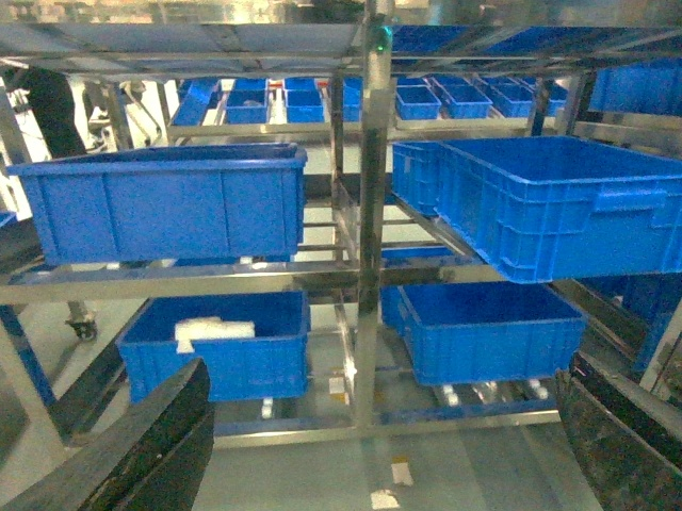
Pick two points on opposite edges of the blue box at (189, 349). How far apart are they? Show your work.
Physical size ≈ 40.8 cm
Edges: (121, 352), (305, 344)
Size in pixels = √((305 − 121)² + (352 − 344)²) = 184 px
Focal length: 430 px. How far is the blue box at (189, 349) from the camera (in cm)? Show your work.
Distance = focal length × physical size ÷ size in pixels = 430 × 40.8 ÷ 184 = 95.3 cm
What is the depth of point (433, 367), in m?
1.055
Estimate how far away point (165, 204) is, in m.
0.725
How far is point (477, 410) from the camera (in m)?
1.008
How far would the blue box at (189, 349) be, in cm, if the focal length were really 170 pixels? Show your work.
Distance = focal length × physical size ÷ size in pixels = 170 × 40.8 ÷ 184 = 37.7 cm
